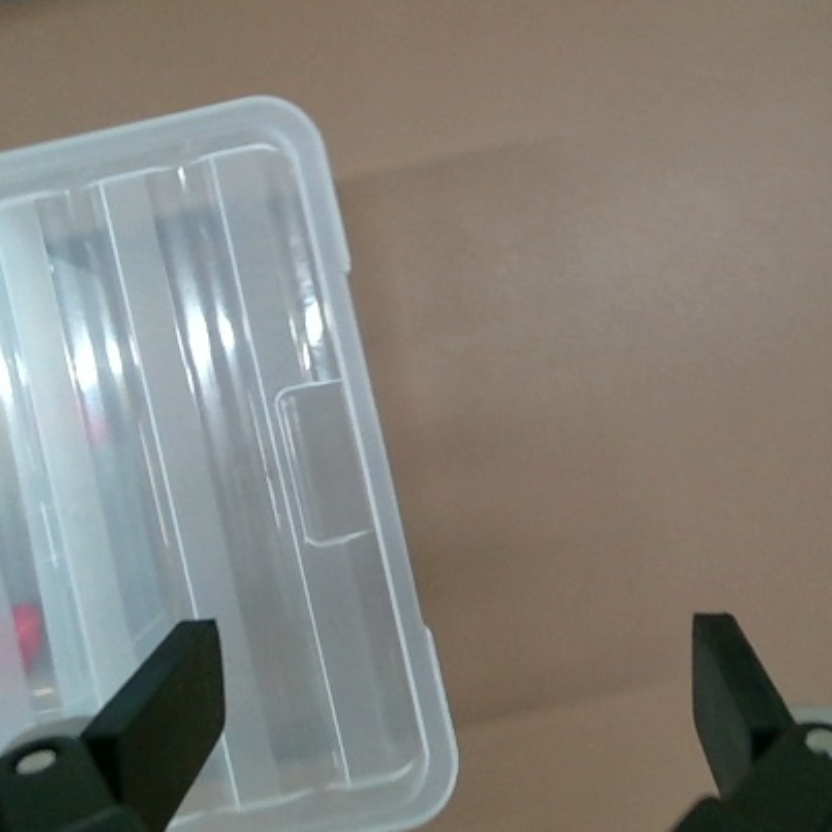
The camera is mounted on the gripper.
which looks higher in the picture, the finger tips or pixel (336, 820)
the finger tips

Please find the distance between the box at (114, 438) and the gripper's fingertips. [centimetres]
35.9

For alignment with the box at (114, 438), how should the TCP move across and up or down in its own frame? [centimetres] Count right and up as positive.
-21.2, -3.0

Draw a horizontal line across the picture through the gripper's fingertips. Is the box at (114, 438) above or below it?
above

